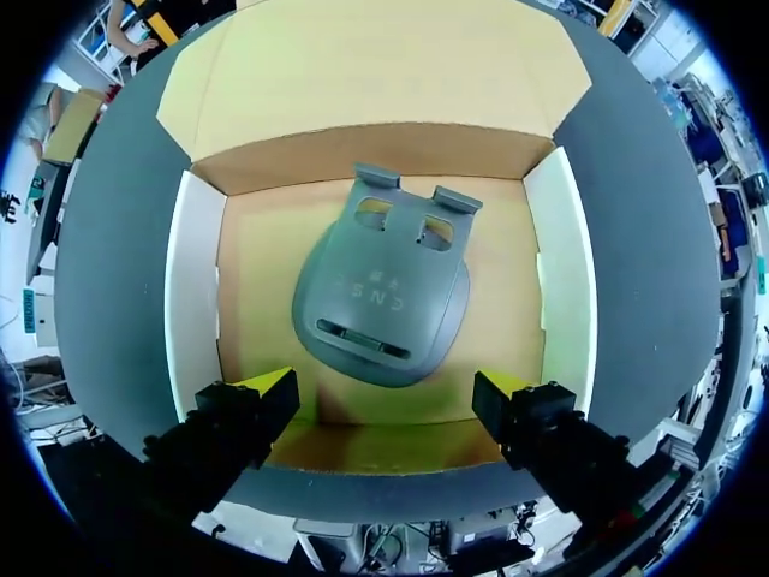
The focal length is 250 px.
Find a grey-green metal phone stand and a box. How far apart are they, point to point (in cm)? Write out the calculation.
Grey-green metal phone stand: at (379, 290), depth ≈ 10.2 cm
Box: at (194, 290), depth ≈ 10.9 cm
Difference in the image plane ≈ 10.1 cm
Depth difference = 10.9 - 10.2 = 0.7 cm
Distance = √(difference in the image plane² + depth difference²) = √(10.1² + 0.7²) = 10.1 cm
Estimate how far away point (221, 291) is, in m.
0.125
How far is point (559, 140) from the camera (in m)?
0.131
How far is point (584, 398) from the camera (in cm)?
7.7
